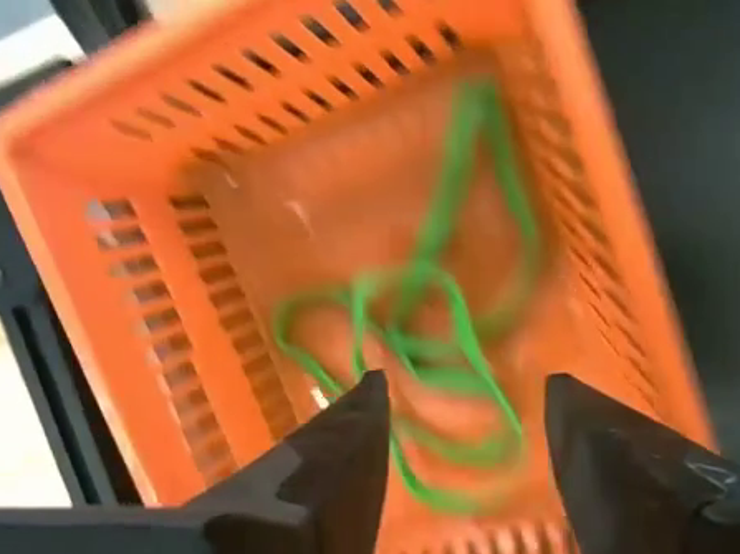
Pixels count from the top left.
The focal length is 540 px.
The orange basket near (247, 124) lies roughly 9.1 centimeters from the fingertips.
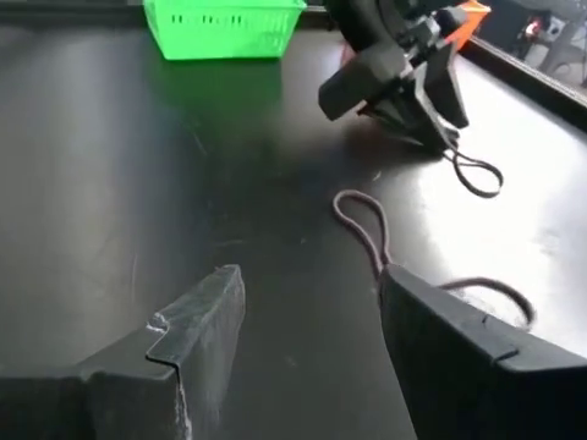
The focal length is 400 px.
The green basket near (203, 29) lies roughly 34.4 centimeters from the fingertips.
